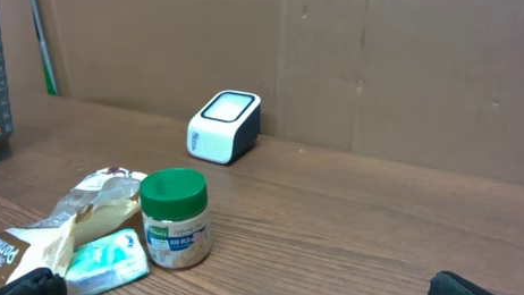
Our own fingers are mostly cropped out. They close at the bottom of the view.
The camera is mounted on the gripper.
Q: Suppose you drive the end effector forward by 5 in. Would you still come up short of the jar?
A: yep
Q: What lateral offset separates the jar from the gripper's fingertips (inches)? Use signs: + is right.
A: -3.0
